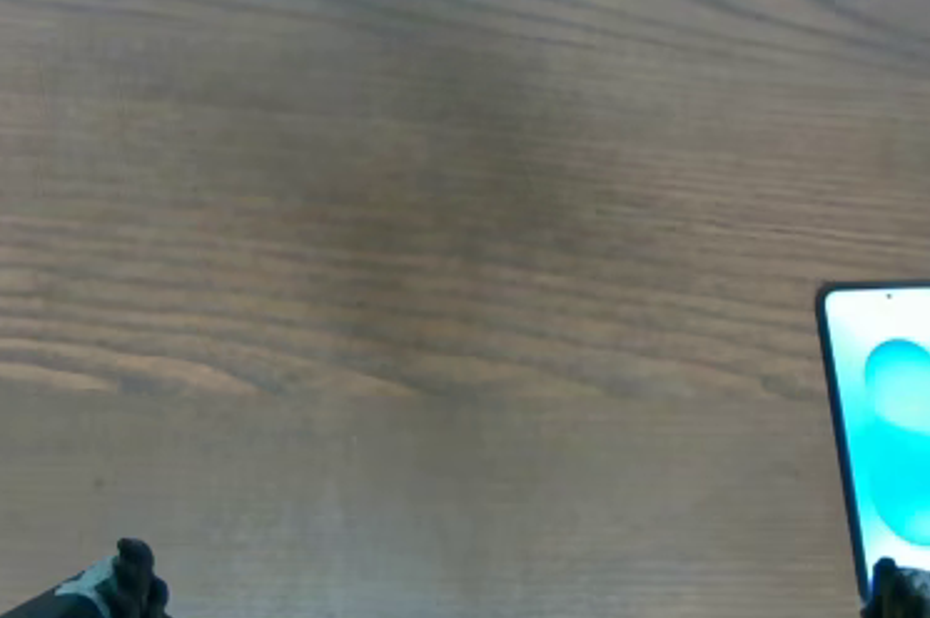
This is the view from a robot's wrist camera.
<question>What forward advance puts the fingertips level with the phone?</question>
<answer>Around 27.0 cm to go.</answer>
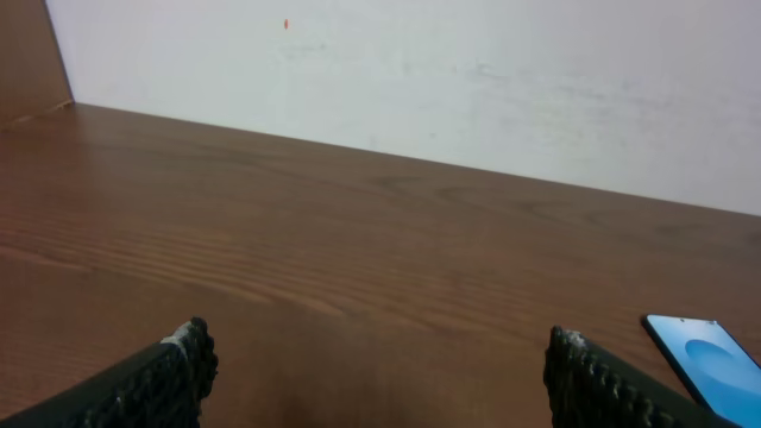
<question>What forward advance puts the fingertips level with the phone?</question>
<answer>Around 16.2 cm to go.</answer>
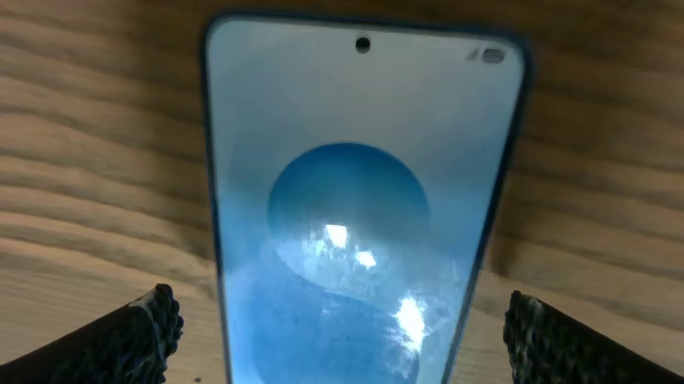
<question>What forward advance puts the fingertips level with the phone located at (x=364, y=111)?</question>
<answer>Around 1.1 cm to go.</answer>
